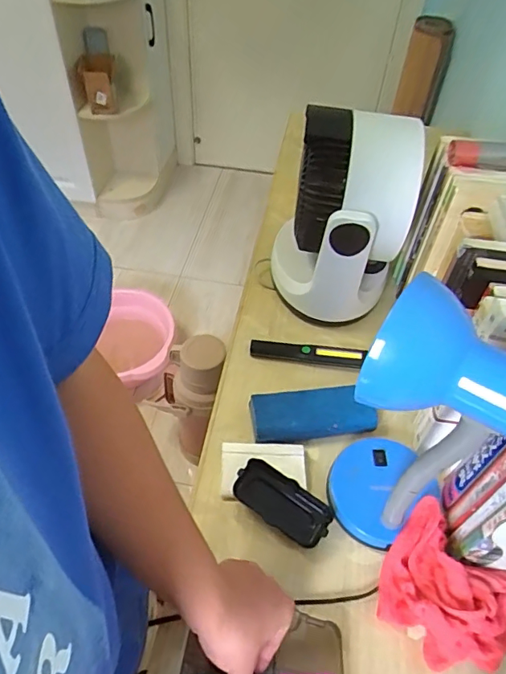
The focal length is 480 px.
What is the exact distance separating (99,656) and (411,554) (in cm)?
34.0

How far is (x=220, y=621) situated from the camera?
1.218ft

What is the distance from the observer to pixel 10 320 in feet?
0.71

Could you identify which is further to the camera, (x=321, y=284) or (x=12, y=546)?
(x=321, y=284)

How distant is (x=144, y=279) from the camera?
2009mm

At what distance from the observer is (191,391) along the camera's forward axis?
3.671 ft

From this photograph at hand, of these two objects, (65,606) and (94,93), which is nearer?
(65,606)

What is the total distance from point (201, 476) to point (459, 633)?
30.1 cm

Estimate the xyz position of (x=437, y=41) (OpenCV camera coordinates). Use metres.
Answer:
(0.532, -0.853, 1.400)

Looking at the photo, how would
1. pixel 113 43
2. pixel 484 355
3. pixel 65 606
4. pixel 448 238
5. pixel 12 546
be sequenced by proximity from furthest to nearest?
pixel 113 43
pixel 448 238
pixel 484 355
pixel 65 606
pixel 12 546

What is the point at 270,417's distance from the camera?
60.2 centimetres

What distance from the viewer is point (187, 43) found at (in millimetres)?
2137

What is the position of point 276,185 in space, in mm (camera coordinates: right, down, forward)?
(50, -319, 1025)

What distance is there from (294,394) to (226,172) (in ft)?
5.98

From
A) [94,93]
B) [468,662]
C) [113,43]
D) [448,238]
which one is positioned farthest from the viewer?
[113,43]

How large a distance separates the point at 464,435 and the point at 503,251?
0.725 ft

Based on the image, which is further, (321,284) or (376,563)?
(321,284)

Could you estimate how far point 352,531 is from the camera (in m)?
0.53

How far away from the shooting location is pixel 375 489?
0.55 metres

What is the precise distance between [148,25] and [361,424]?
6.149 ft

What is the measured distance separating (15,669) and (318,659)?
0.35 metres

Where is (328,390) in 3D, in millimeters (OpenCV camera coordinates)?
(98, 70, 626)

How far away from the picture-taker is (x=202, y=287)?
6.066ft
